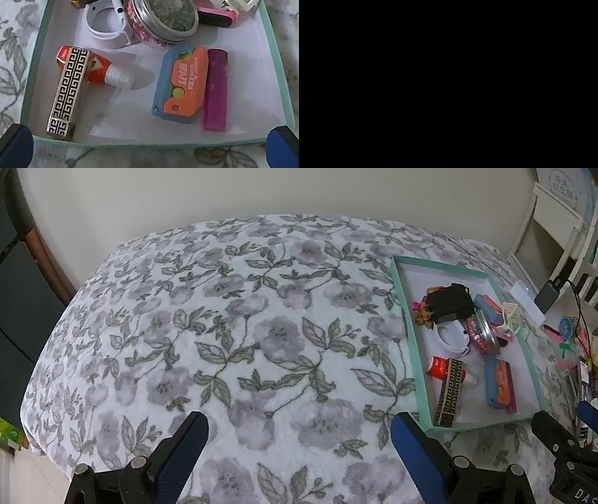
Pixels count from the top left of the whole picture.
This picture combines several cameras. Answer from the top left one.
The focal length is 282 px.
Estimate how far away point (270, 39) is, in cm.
26.2
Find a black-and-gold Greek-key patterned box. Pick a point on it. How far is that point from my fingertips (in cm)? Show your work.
Where the fingertips would meet: pixel (149, 121), depth ≈ 12.9 cm
Black-and-gold Greek-key patterned box: pixel (69, 94), depth ≈ 22.6 cm
Ahead = object depth - fingertip depth = 22.6 - 12.9 = 9.7 cm
Right of the fingertips ≈ -6.6 cm
Down from the fingertips ≈ 0.6 cm
Straight-line distance = √(ahead² + right² + down²) = √(9.7² + (-6.6)² + 0.6²) = 11.7 cm
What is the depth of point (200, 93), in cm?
23.2
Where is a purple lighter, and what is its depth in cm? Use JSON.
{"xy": [216, 90], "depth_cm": 24.4}
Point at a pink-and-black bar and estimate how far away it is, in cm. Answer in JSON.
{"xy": [216, 17], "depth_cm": 28.2}
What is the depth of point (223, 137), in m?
0.229
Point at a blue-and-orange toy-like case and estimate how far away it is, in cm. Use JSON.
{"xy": [181, 85], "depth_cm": 23.4}
